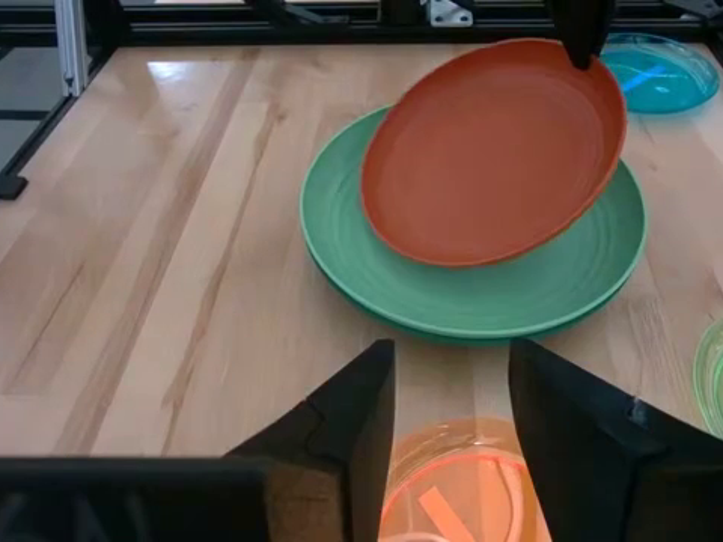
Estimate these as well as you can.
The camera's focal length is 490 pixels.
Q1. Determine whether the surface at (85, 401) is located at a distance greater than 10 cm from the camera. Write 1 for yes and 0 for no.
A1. 1

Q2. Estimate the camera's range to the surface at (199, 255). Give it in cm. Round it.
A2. 40 cm

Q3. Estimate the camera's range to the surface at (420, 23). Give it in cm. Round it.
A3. 58 cm

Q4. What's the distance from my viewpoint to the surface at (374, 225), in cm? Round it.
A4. 36 cm

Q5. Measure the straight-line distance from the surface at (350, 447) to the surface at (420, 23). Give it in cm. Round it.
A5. 62 cm

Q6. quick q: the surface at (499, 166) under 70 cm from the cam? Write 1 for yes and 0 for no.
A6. 1

